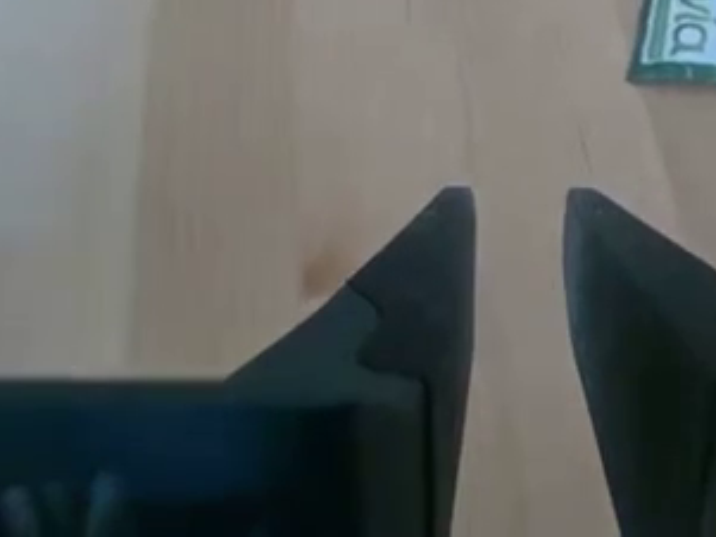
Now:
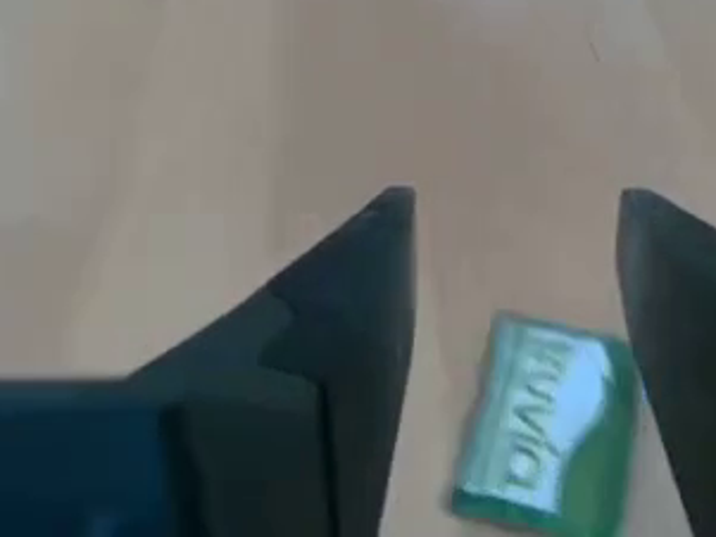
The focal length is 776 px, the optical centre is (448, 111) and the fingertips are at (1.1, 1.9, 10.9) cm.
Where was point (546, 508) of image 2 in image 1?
[715, 63]
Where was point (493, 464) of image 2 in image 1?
[665, 40]
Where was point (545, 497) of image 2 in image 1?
[714, 55]
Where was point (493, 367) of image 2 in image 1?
out of view
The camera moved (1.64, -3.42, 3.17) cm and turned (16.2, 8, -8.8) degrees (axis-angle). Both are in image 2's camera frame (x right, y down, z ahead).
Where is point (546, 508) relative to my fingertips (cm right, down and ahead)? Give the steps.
In image 1: (715, 63)
Lens distortion: small
Without the rotation = (715, 63) rotated by (-16.2, -8, 8.8) degrees = (592, 316)
Parallax in y = 316 - 508 = -192 px
Pixels from centre = 316 - 111 = 205 px
Depth = (focal length · move down - pixels from centre · move ahead) / parallax = (776 · (-3.42) - 205 · 3.17) / (-192) = (-2653.92 - 649.85) / (-192) = -3303.77 / (-192) = 17.2 cm
Right of the camera = (x - centre x) · depth / focal length = (546 - 448) · 17.2 / 776 = 2.2 cm
Down from the camera = (y - centre y) · depth / focal length = (508 - 111) · 17.2 / 776 = 8.8 cm
From the fingertips = (right, down, depth) - fingertips = (2.2, 8.8, 17.2) - (1.1, 1.9, 10.9) = (1.1, 6.9, 6.3) cm
Between the fingers? no
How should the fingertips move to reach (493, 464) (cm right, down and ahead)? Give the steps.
In image 1: (665, 40)
Lens distortion: small
Without the rotation = (665, 40) rotated by (-16.2, -8, 8.8) degrees = (546, 286)
Parallax in y = 286 - 464 = -178 px
Pixels from centre = 286 - 111 = 175 px
Depth = (focal length · move down - pixels from centre · move ahead) / parallax = (776 · (-3.42) - 175 · 3.17) / (-178) = (-2653.92 - 554.75) / (-178) = -3208.67 / (-178) = 18.0 cm
Right of the camera = (x - centre x) · depth / focal length = (493 - 448) · 18.0 / 776 = 1.0 cm
Down from the camera = (y - centre y) · depth / focal length = (464 - 111) · 18.0 / 776 = 8.2 cm
From the fingertips = (right, down, depth) - fingertips = (1.0, 8.2, 18.0) - (1.1, 1.9, 10.9) = (-0.1, 6.3, 7.1) cm
Between the fingers? no
